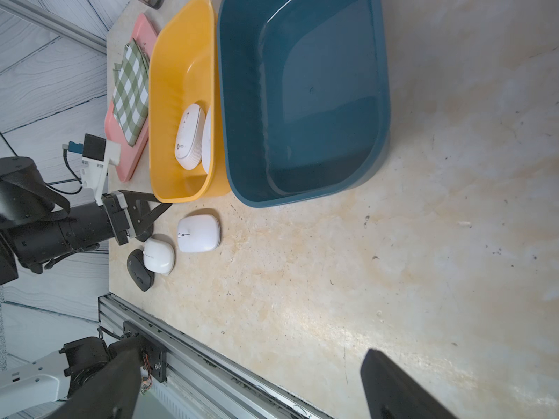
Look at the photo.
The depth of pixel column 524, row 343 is 181 millimetres.
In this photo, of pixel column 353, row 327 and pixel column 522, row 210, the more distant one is pixel column 353, row 327.
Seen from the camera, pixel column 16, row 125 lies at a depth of 531 millimetres.
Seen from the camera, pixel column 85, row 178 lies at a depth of 300 millimetres.
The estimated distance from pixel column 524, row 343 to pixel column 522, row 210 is 86 millimetres.
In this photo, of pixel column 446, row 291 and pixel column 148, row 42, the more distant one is pixel column 148, row 42.
